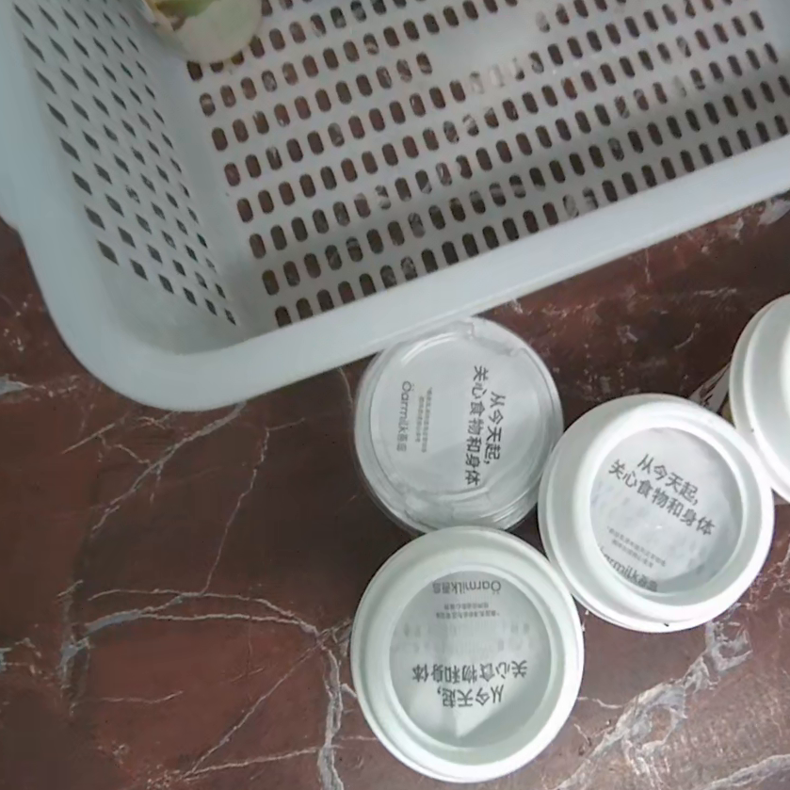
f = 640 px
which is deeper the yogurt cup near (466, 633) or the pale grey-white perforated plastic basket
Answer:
the pale grey-white perforated plastic basket
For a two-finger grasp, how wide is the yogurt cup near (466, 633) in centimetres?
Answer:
about 6.9 centimetres
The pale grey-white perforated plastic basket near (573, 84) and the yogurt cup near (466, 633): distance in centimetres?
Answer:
about 23.3 centimetres
